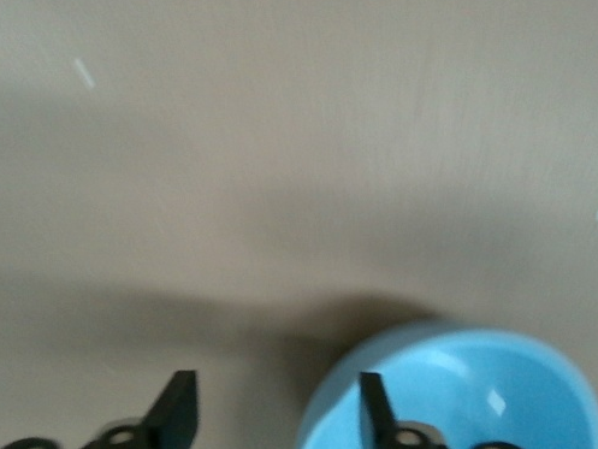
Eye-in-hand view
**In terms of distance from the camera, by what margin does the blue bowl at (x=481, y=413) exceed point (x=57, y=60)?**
~4.1 cm

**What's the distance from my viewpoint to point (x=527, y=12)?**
~19.8 cm

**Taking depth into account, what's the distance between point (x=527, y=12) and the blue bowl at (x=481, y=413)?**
~18.2 cm

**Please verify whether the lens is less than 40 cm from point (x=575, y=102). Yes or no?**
yes

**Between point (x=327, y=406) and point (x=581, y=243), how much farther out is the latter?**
~5.4 cm

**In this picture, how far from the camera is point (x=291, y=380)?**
~21.6 cm

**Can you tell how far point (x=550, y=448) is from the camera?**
~20.0 cm

